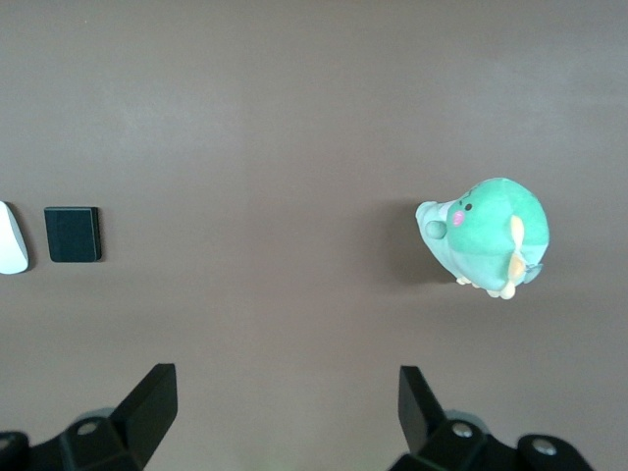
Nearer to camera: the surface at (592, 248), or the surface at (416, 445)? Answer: the surface at (416, 445)
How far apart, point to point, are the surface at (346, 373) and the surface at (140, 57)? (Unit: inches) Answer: 22.4 inches
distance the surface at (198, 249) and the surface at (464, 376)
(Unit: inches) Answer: 18.6 inches
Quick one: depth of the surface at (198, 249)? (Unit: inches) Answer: 23.0 inches
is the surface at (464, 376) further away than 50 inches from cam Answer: nope
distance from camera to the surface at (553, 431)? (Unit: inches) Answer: 24.7 inches
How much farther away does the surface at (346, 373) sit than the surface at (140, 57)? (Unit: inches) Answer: 3.2 inches
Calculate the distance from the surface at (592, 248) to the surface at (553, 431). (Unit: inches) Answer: 12.3 inches
